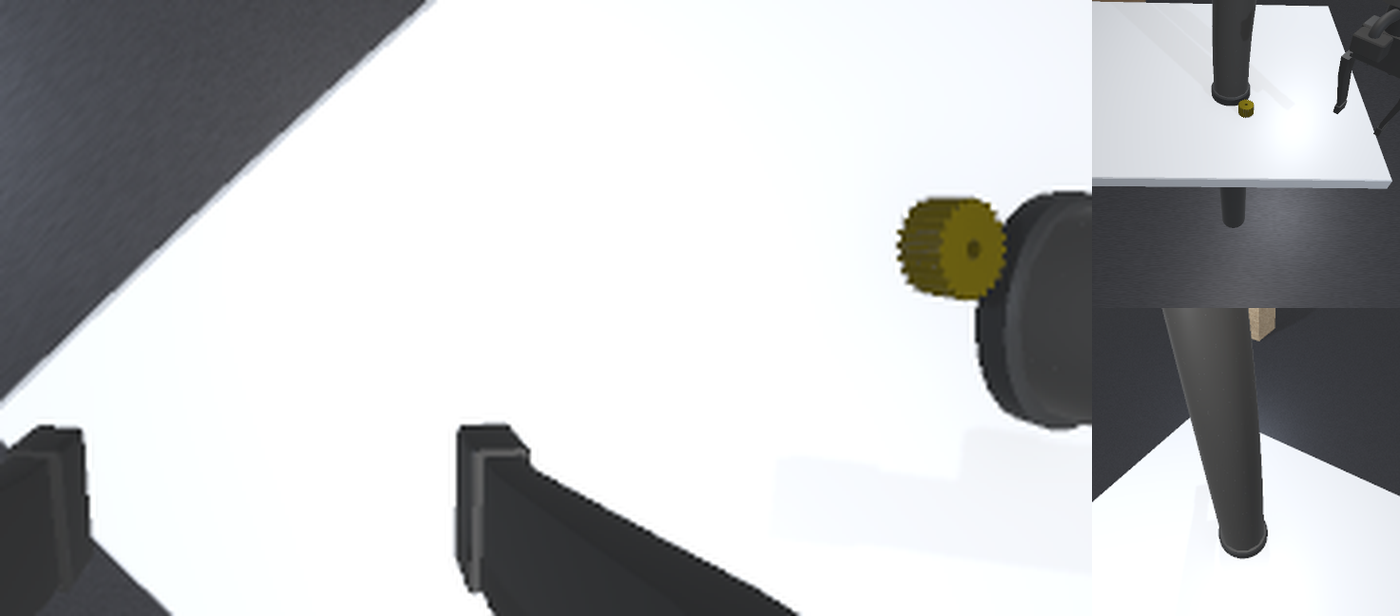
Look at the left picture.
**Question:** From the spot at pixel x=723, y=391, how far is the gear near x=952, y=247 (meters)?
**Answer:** Estimated: 0.091 m.

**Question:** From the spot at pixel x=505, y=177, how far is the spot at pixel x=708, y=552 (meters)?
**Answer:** Estimated: 0.143 m.

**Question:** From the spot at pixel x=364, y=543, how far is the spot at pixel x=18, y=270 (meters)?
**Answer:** Estimated: 0.711 m.

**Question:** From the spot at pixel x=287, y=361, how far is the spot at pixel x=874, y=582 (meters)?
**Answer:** Estimated: 0.233 m.

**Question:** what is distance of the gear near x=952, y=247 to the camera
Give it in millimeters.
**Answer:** Estimated at 268 mm.

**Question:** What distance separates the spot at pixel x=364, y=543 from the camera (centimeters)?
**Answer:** It's 25.4 cm away.

